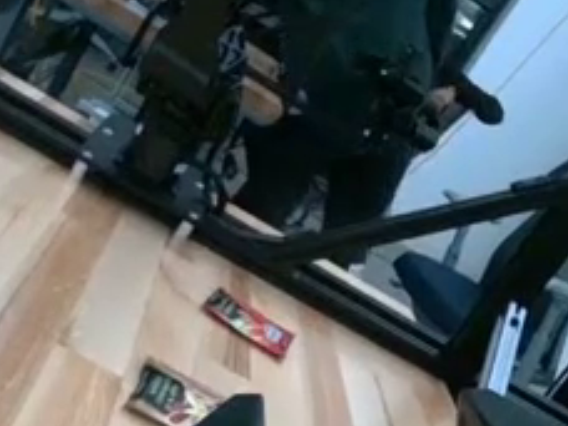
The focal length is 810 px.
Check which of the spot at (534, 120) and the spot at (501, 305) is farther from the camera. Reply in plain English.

The spot at (534, 120) sits farther back.

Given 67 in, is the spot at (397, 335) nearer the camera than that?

yep

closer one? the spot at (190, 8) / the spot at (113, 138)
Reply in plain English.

The spot at (190, 8) sits closer.

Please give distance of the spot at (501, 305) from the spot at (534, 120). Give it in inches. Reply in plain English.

~124 in

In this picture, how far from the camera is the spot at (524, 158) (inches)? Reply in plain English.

Around 148 in.

